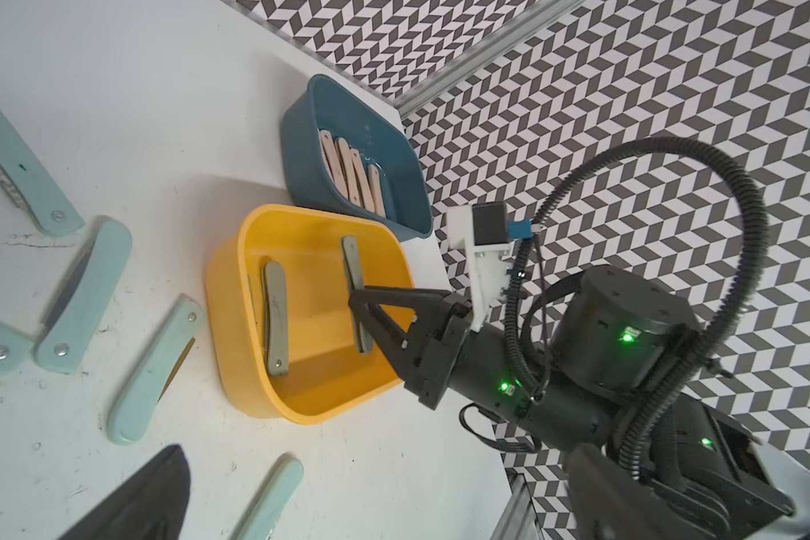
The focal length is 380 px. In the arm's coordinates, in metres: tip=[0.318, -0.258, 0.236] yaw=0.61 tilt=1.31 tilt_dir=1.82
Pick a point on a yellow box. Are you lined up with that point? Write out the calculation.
Yellow box: pixel (334, 379)
Spot straight below the gripper: (38, 510)
Error right in the picture ≈ 0.210 m
Error up in the picture ≈ 0.117 m
Picture right, in the arm's axes = (cos(yaw), sin(yaw)) = (cos(0.61), sin(0.61)) = (0.820, 0.573)
Picture up, in the arm's axes = (-sin(yaw), cos(yaw)) = (-0.573, 0.820)
Move = error right × picture right + error up × picture up = 0.210 × (0.820, 0.573) + 0.117 × (-0.573, 0.820) = (0.105, 0.216) m
Goal = tip + move = (0.318, -0.258) + (0.105, 0.216) = (0.423, -0.042) m
Distance to move = √(0.105² + 0.216²) = 0.240 m
Lined up (within 0.02 m)? 0.240 ≥ 0.02, so no
